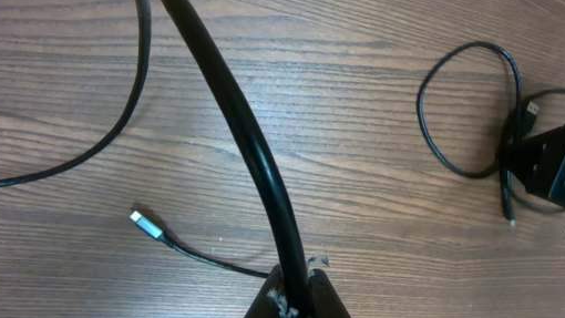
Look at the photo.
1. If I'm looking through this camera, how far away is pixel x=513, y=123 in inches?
15 in
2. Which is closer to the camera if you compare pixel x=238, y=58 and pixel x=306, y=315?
Pixel x=306, y=315
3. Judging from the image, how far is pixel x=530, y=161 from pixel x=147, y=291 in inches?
15 in
